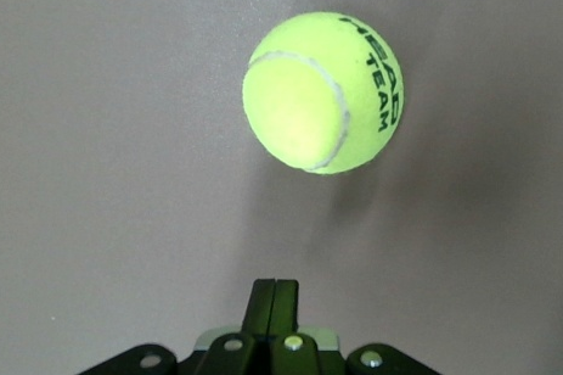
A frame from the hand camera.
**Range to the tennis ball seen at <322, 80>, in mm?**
175 millimeters

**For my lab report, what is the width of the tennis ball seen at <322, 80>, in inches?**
2.5 inches

